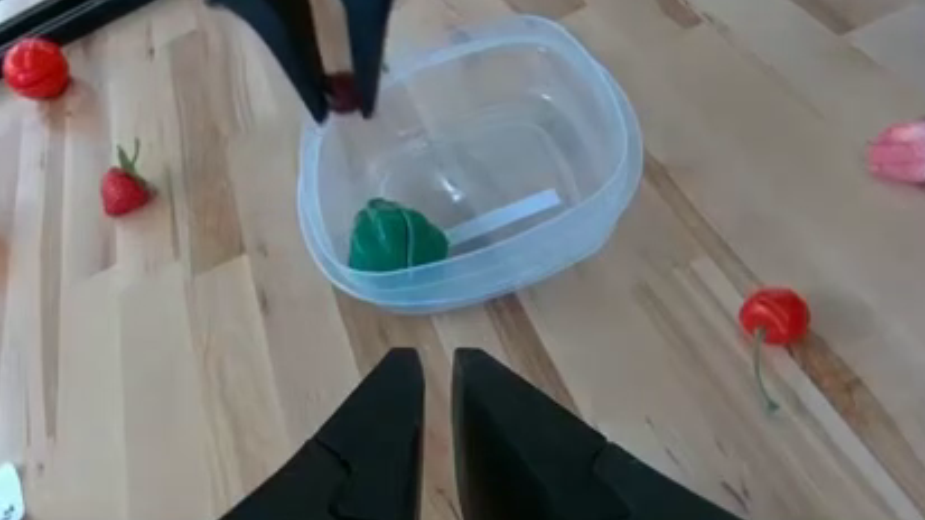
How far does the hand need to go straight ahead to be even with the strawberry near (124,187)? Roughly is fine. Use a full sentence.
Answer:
In the pointing direction, the distance still to close between the jaws and the strawberry near (124,187) is 38 centimetres.
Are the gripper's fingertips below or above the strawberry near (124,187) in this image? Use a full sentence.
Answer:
The gripper's fingertips appear below the strawberry near (124,187) in the image.
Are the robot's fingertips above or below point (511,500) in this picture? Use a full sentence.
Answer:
The robot's fingertips appear above point (511,500) in the picture.
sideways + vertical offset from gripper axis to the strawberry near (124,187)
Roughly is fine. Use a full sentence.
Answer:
Move the gripper 19 centimetres to the left and 7 centimetres down.
